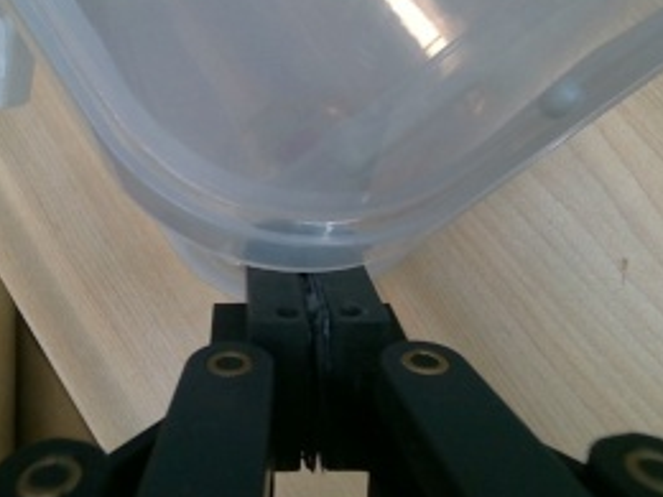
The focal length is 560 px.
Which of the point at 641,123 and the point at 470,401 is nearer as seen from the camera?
the point at 470,401

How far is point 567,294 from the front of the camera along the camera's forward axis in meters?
0.235

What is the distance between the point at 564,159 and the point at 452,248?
5.9 cm

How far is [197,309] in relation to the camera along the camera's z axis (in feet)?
0.754

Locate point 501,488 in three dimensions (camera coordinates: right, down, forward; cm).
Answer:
(1.5, 2.2, 5.3)

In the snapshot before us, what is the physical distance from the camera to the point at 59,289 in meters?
0.232

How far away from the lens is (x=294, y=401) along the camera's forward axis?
83mm

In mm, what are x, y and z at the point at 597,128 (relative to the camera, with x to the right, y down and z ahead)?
(108, -50, 244)

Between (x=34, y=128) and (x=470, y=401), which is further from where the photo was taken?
(x=34, y=128)

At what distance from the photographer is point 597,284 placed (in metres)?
0.236

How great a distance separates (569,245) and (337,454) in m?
0.182

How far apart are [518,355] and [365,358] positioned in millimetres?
167

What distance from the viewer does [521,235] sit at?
9.32 inches

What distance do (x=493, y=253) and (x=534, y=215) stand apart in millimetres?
23

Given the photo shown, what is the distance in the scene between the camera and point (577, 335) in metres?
0.234

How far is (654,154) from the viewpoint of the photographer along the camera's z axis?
0.797 feet
